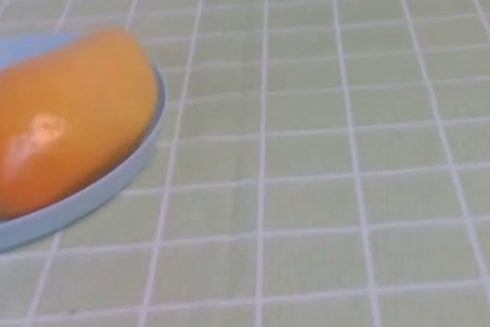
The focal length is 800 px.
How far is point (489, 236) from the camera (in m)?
0.368
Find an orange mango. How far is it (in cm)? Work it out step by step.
Position in the image: (57, 121)
Edge pixels: (25, 61), (87, 184)
Apparent span = sqrt((87 - 25)^2 + (184 - 61)^2) = 138 px
Physical span: about 7.1 cm
Depth = focal length * physical span / apparent span = 800 * 7.1 / 138 = 41.2 cm
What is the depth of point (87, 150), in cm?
39.1
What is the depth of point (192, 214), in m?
0.392
